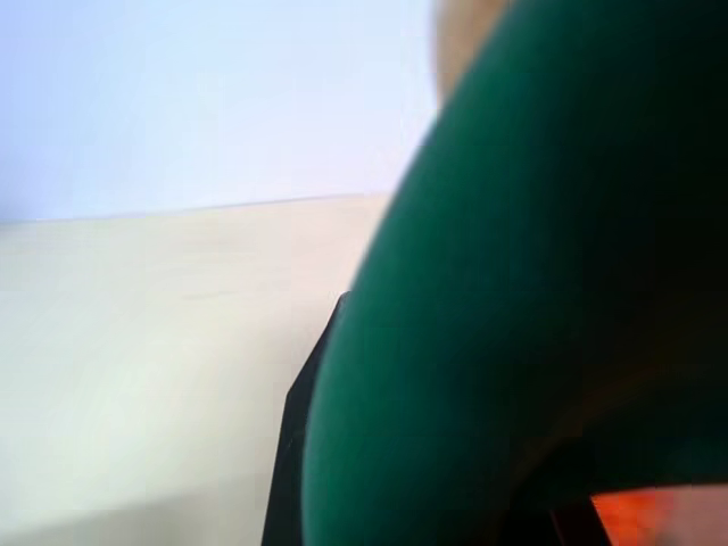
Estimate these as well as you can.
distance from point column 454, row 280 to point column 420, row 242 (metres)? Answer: Around 0.010 metres.
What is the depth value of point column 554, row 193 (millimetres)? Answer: About 68 millimetres from the camera.
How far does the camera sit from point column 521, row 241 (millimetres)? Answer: Estimated at 69 millimetres.
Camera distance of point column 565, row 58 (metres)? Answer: Maybe 0.062 metres.
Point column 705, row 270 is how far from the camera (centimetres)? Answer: Somewhere near 7.4 centimetres.
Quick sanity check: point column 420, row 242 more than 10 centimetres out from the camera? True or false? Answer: False.
